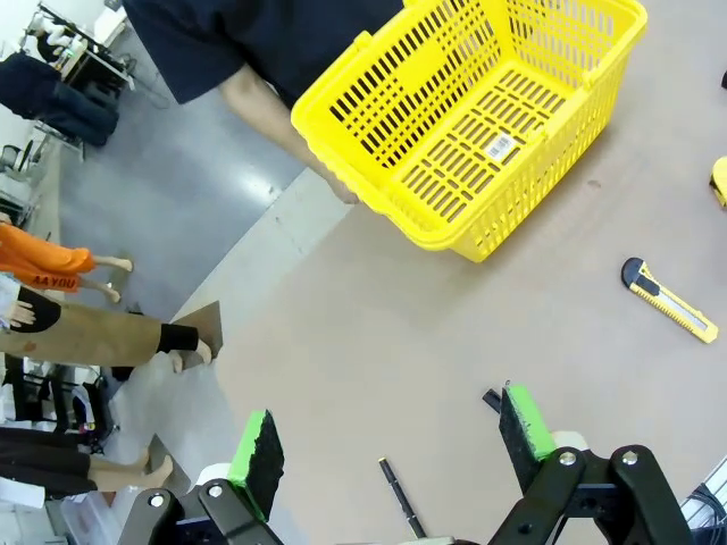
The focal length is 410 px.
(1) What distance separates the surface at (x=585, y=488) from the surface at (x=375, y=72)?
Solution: 0.489 metres
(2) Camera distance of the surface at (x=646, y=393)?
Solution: 0.364 metres
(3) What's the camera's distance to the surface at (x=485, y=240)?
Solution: 0.429 metres
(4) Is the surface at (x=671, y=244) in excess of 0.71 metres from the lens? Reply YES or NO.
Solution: NO
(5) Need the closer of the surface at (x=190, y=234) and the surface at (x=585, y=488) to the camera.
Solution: the surface at (x=585, y=488)
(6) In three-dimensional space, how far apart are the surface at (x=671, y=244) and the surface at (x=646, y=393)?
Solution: 0.176 metres
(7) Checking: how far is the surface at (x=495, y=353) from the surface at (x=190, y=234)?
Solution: 2.154 metres
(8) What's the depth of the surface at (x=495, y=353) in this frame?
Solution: 0.460 metres
